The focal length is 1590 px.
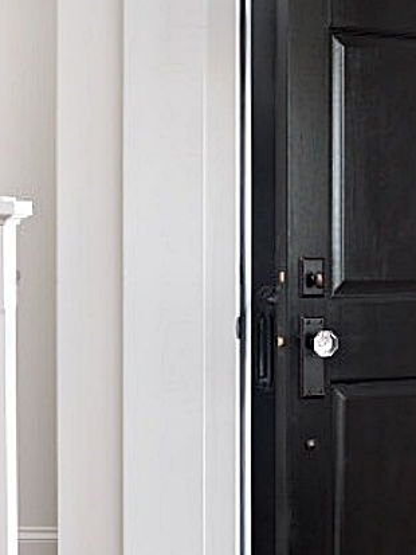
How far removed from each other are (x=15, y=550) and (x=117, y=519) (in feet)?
3.43

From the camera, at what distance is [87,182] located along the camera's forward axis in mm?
4155

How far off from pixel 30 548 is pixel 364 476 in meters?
1.27

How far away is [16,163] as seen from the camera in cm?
456

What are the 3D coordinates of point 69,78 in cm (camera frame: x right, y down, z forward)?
(-36, -51, 415)

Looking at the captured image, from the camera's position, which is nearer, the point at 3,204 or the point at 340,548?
the point at 3,204

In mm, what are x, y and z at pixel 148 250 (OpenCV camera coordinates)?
(-152, -68, 4095)

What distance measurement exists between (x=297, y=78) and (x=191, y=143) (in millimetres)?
556

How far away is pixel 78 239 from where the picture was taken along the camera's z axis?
416 cm

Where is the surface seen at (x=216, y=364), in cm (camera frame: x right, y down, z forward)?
(2, 23, 414)

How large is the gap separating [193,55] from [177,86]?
0.09m

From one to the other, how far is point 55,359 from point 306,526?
46.1 inches

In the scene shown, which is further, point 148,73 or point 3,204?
point 148,73

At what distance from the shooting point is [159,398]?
408 cm

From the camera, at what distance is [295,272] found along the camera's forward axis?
3610mm

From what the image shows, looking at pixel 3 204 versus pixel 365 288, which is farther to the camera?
pixel 365 288

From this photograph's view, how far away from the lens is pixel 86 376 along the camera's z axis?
13.6ft

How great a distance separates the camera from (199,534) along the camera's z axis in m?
4.06

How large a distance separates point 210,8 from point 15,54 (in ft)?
2.31

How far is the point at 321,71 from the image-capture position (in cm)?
362

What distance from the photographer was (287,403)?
3.57 m
